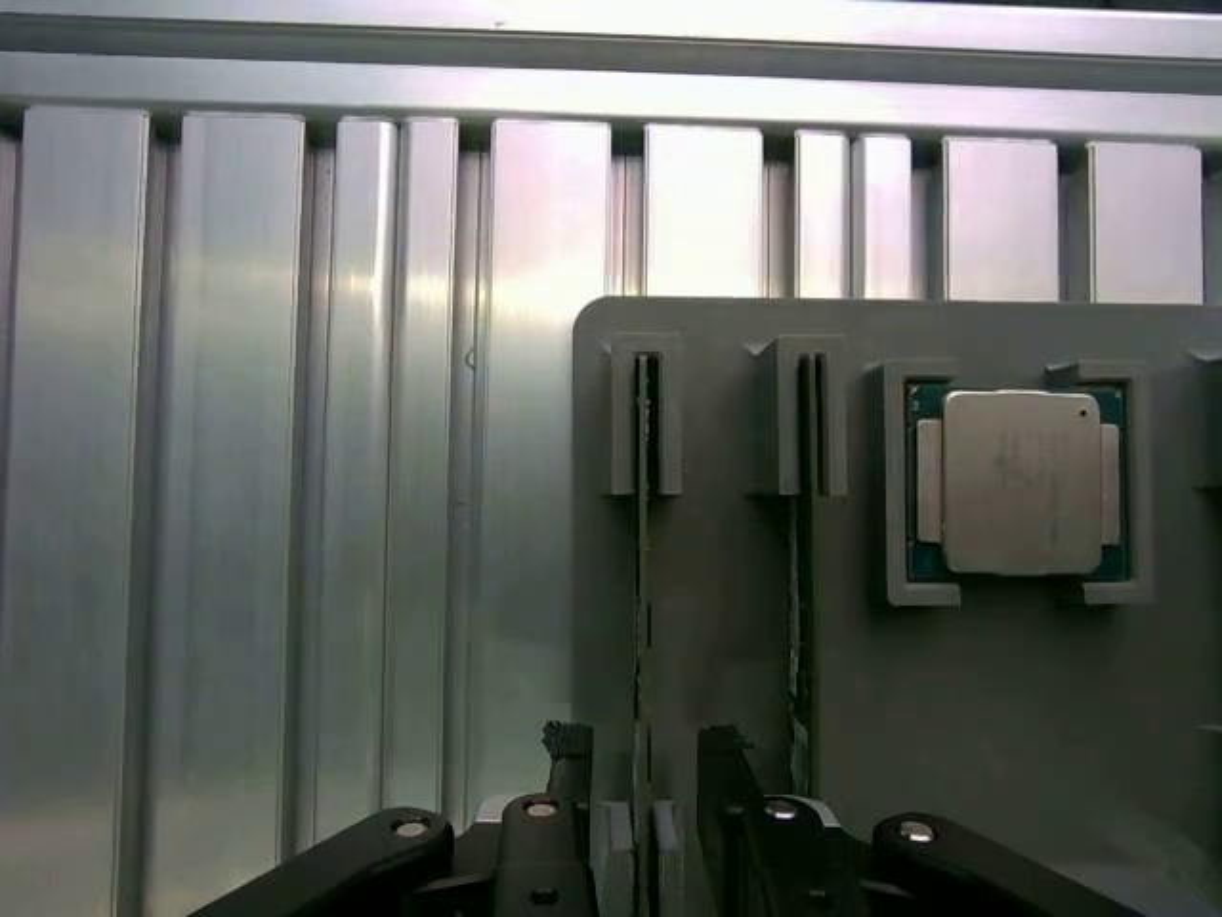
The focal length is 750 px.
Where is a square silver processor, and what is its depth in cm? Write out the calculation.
Pixel: (1020, 449)
Opposite edges: (1022, 392), (1022, 575)
Size in the image = 575 - 392 = 183 px
Physical size ~ 4.3 cm
Depth = focal length * physical size / size in the image = 750 * 4.3 / 183 = 17.6 cm
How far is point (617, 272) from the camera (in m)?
0.196
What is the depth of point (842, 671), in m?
0.183
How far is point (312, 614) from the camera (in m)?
0.189
